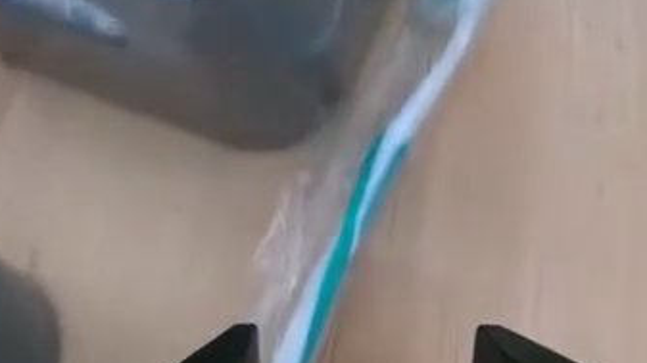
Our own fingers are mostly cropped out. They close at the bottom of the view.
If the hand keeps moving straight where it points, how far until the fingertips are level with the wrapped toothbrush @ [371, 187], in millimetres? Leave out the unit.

68

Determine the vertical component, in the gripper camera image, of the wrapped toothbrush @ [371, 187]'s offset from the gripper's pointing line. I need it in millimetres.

up by 14

